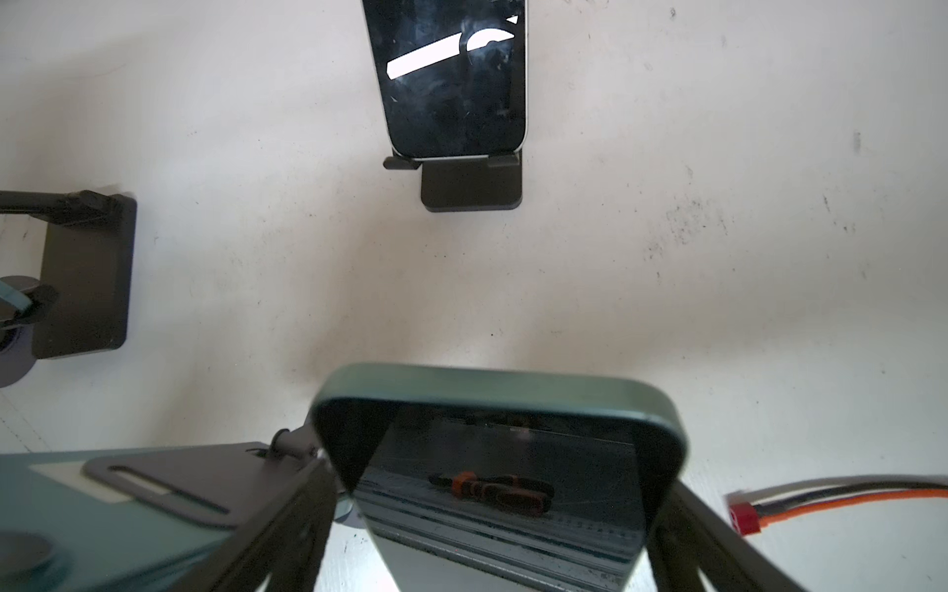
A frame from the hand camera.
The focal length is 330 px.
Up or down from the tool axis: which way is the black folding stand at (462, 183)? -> up
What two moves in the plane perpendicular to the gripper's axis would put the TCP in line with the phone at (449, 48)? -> left: 17 mm, then up: 112 mm
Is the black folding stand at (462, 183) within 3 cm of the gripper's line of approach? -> no
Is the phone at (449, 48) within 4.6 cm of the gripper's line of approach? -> no
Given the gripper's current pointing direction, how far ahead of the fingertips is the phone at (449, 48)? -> approx. 123 mm
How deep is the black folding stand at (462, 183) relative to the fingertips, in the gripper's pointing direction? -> approx. 181 mm
